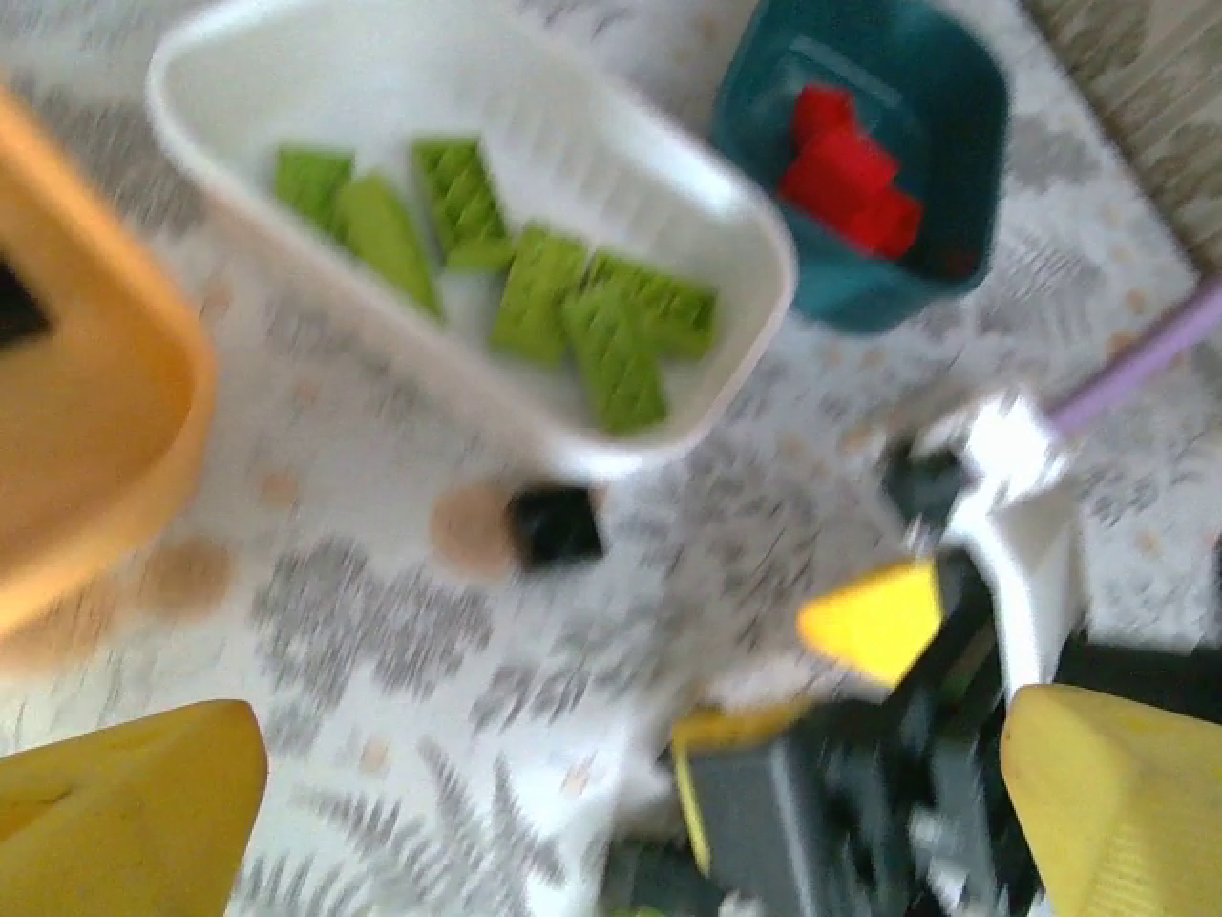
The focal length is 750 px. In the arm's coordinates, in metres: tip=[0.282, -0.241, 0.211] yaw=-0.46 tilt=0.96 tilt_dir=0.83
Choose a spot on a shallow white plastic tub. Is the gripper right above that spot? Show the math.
Shallow white plastic tub: at (260, 75)
Spot straight below the gripper: (429, 791)
Error right in the image ≈ -0.103 m
Error up in the image ≈ 0.274 m
Image right, in the arm's axes = (cos(yaw), sin(yaw)) = (cos(-0.46), sin(-0.46)) = (0.896, -0.444)
Image up, in the arm's axes = (-sin(yaw), cos(yaw)) = (0.444, 0.896)
Move = error right × image right + error up × image up = -0.103 × (0.896, -0.444) + 0.274 × (0.444, 0.896) = (0.029, 0.291) m
Target = tip + move = (0.282, -0.241) + (0.029, 0.291) = (0.311, 0.050) m
Length of the move = √(0.029² + 0.291²) = 0.292 m
Lined up (within 0.02 m)? 0.292 ≥ 0.02, so no
